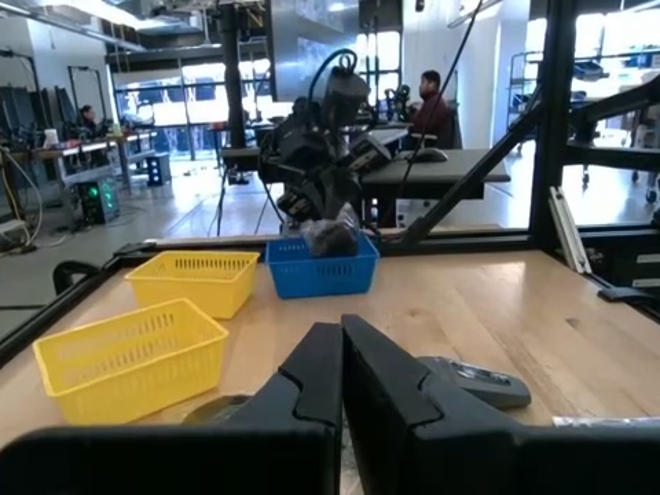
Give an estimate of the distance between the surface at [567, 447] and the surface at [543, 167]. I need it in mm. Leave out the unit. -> 781
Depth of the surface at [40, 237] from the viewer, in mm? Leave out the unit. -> 3683
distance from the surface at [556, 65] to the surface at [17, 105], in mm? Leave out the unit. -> 4193
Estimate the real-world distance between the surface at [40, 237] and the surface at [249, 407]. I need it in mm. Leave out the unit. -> 4416
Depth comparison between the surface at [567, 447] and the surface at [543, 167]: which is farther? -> surface at [543, 167]
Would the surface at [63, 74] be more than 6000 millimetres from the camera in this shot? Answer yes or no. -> No.
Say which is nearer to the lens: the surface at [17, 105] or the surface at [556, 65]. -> surface at [556, 65]
